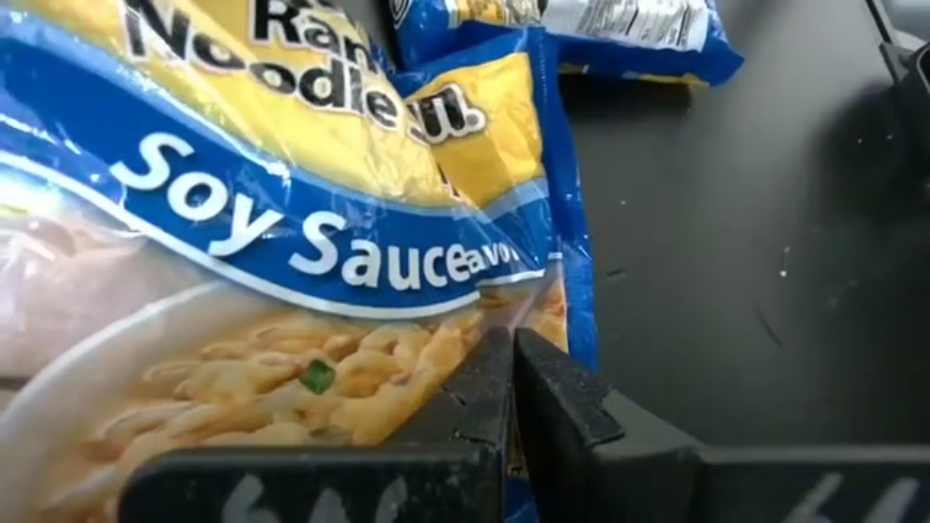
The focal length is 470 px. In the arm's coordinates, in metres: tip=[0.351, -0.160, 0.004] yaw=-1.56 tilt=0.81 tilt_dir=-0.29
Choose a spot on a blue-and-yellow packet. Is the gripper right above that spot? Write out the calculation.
Blue-and-yellow packet: at (654, 41)
Where the gripper would land: (512, 347)
Offset right in the image: about 0.044 m
Offset up in the image: about 0.096 m
Image right, in the arm's axes = (cos(yaw), sin(yaw)) = (cos(-1.56), sin(-1.56)) = (0.011, -1.000)
Image up, in the arm's axes = (-sin(yaw), cos(yaw)) = (1.000, 0.011)
Move = offset right * image right + offset up * image up = 0.044 * (0.011, -1.000) + 0.096 * (1.000, 0.011) = (0.096, -0.043) m
Goal = tip + move = (0.351, -0.160) + (0.096, -0.043) = (0.447, -0.203) m
Distance to move = sqrt(0.096^2 + (-0.043)^2) = 0.105 m
Lined up (within 0.02 m)? 0.105 >= 0.02, so no
